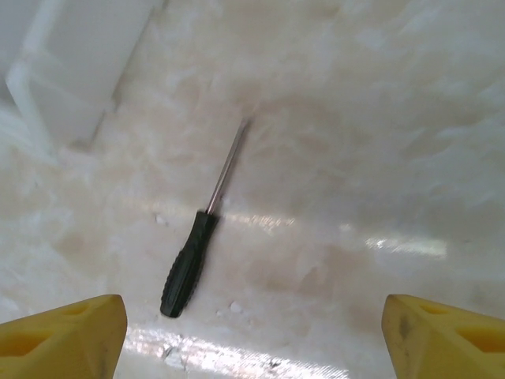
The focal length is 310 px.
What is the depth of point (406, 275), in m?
0.192
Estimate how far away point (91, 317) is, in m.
0.076
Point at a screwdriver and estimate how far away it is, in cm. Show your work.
Position in the image: (183, 278)
Edges: (167, 315), (251, 119)
Apparent size = sqrt((251 - 167)**2 + (315 - 119)**2) = 213 px
Actual size ~ 14.5 cm
Distance from the camera = focal length * actual size / apparent size = 310 * 14.5 / 213 = 21.1 cm
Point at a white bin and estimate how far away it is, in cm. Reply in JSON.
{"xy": [65, 49], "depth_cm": 18.4}
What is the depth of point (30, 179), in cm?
25.3
